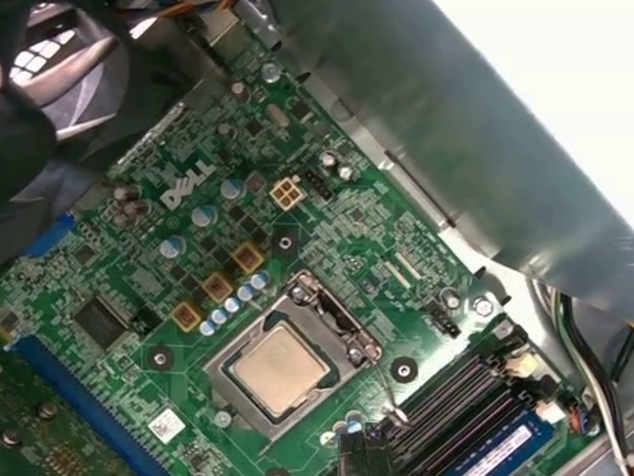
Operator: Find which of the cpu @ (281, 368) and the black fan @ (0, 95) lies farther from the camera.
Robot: It would be the cpu.
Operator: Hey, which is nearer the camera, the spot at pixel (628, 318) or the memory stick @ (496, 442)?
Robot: The closer one is the spot at pixel (628, 318).
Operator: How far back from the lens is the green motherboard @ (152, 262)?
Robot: 21.8cm.
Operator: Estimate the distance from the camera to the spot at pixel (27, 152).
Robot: I'd say 12.1cm.
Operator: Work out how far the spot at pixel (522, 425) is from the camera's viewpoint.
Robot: Depth: 20.3cm.
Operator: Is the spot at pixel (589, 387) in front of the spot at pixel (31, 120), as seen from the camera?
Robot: no
